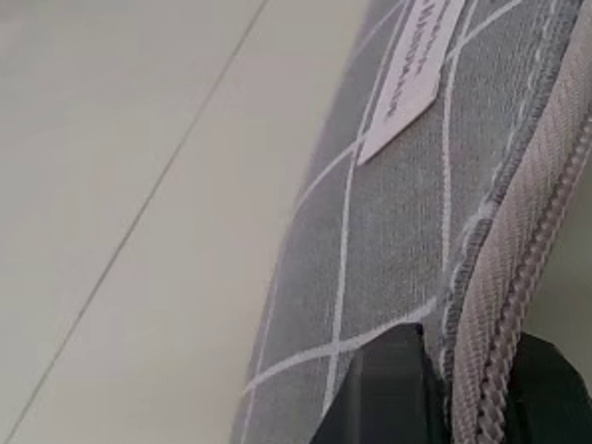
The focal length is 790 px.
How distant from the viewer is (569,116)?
0.087 metres

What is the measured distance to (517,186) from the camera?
81 millimetres

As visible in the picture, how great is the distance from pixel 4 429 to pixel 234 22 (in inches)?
6.85

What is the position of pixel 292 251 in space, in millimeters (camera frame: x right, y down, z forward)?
(-1, 7, 183)

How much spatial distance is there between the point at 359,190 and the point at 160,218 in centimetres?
13.3

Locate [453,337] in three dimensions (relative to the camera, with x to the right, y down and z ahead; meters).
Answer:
(0.015, 0.011, 0.072)

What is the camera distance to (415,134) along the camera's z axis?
0.460 feet

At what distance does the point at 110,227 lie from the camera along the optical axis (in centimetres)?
29.7

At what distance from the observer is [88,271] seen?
29.1 cm

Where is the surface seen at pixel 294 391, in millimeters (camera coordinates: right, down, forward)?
(0, 32, 147)

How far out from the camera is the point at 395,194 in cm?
13.9

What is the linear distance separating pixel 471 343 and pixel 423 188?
5.8cm

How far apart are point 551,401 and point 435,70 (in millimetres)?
88

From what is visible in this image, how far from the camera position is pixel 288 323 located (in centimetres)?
16.4

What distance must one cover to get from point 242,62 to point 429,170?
7.19 inches

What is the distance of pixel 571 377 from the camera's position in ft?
0.231

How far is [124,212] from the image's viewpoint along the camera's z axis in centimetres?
29.7
